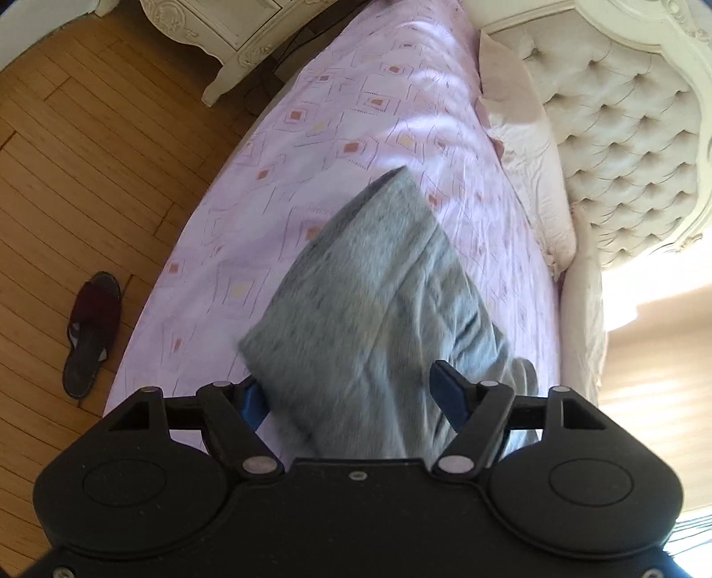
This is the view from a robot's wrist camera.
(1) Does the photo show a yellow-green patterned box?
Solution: No.
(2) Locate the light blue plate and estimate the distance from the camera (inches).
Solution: No light blue plate in this image.
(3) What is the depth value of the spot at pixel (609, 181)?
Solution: 34.6 inches.
